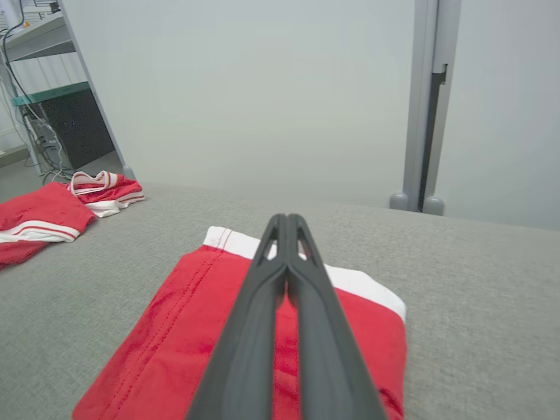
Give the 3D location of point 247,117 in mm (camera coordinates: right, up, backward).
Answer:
(-81, 228, -699)

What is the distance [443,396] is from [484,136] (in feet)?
1.579

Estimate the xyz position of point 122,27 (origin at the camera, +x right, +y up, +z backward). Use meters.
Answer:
(-0.417, 0.485, -0.743)

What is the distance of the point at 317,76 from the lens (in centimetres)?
57.0

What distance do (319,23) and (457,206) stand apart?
450 millimetres

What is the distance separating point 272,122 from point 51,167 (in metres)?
1.944

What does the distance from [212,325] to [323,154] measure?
21.21 inches

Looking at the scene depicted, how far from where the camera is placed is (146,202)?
46.6cm

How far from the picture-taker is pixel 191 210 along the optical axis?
16.40 inches

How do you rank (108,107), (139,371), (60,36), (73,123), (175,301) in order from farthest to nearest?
1. (73,123)
2. (60,36)
3. (108,107)
4. (175,301)
5. (139,371)

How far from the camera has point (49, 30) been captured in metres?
1.036

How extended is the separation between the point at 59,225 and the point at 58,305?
0.502 ft

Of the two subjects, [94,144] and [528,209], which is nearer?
[528,209]

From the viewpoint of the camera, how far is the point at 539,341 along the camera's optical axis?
177 millimetres

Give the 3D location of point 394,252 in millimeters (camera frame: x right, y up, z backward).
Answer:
(111, -42, -274)

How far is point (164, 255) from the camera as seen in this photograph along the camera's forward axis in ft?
1.045

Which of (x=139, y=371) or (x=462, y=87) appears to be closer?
(x=139, y=371)

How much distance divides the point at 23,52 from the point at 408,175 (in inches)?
68.03

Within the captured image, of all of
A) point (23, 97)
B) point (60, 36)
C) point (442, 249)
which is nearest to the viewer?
point (442, 249)

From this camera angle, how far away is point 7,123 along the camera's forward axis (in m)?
2.328

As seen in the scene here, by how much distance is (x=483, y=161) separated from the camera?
50.2 centimetres

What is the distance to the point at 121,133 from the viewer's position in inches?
38.50

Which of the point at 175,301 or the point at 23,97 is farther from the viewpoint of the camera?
the point at 23,97
